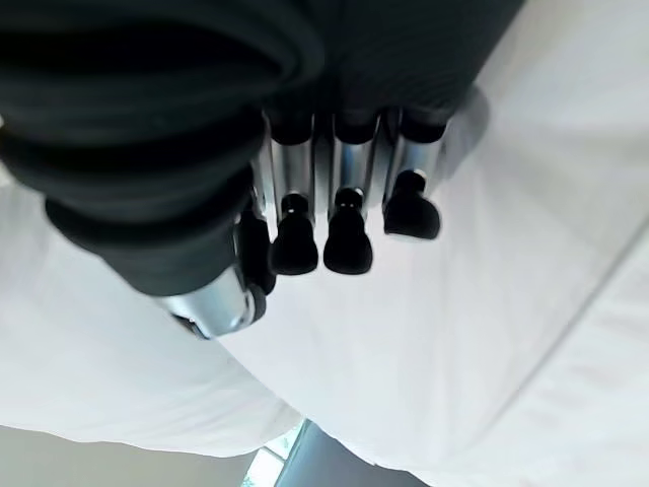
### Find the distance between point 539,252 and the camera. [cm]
14.8

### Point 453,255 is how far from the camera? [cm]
16.6

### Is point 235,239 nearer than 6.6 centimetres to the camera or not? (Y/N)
N

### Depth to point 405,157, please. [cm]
9.4

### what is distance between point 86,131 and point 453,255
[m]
0.160

